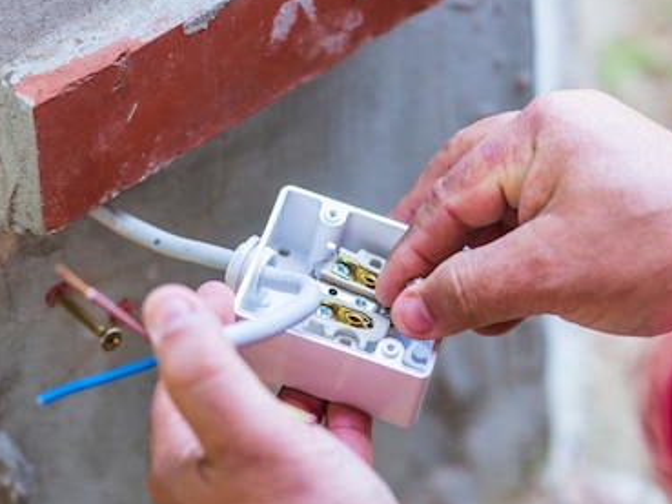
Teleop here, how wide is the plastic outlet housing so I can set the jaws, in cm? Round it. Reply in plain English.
The true width of the plastic outlet housing is 7 centimeters.
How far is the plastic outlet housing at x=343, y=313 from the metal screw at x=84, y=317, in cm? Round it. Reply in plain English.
The real-world distance between the plastic outlet housing at x=343, y=313 and the metal screw at x=84, y=317 is approximately 9 centimeters.
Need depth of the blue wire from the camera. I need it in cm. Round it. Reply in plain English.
Relative to the camera, the blue wire sits at a depth of 62 centimeters.
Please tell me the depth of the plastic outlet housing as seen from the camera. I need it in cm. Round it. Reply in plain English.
Measured from the camera, the plastic outlet housing is 65 centimeters away.
